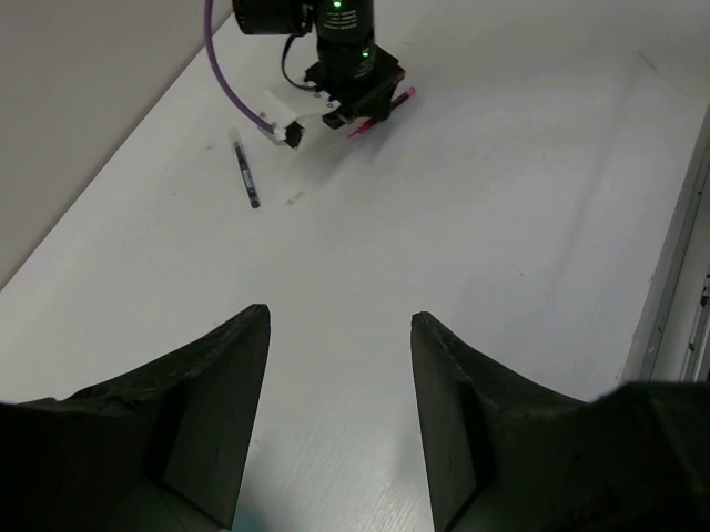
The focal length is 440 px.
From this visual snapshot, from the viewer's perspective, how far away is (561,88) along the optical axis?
0.522 metres

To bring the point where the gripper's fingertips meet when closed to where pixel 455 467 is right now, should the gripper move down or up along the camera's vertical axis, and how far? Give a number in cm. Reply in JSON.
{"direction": "down", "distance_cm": 2.1}

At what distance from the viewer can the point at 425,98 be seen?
0.559m

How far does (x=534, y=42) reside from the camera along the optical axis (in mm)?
562

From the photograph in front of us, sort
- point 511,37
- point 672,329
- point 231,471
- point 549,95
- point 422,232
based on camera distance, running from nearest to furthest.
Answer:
point 231,471 < point 672,329 < point 422,232 < point 549,95 < point 511,37

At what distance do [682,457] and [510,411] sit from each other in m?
0.032

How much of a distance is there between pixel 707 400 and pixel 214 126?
2.172ft

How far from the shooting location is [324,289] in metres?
0.472

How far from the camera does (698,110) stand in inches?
18.57

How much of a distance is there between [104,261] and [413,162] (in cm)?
40.8

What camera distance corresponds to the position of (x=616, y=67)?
519 millimetres

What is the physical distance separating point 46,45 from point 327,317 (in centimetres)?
47.3

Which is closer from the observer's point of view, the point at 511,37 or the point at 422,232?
the point at 422,232

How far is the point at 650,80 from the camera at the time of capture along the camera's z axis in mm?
500

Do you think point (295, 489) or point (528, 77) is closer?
point (295, 489)

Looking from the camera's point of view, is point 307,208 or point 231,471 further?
point 307,208

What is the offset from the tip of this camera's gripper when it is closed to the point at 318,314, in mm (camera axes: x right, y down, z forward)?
(-32, 30, 312)

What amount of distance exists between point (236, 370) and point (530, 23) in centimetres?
64.3

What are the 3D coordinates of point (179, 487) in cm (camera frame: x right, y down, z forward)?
(-3.2, 3.9, 7.8)

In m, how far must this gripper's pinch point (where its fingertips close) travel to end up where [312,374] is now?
0.301

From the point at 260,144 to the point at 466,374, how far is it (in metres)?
0.552

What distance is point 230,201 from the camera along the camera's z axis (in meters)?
0.552

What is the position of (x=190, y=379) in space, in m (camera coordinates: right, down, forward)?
(-0.032, 0.021, 0.084)

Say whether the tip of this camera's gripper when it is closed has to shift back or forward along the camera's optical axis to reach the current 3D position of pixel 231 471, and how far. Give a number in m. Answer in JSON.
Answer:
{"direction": "back", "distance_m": 0.040}

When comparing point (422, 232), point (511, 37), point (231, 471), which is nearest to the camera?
point (231, 471)

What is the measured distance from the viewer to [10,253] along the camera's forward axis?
571 mm

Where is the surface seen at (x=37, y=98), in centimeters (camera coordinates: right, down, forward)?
(-39.1, -21.2, 53.0)
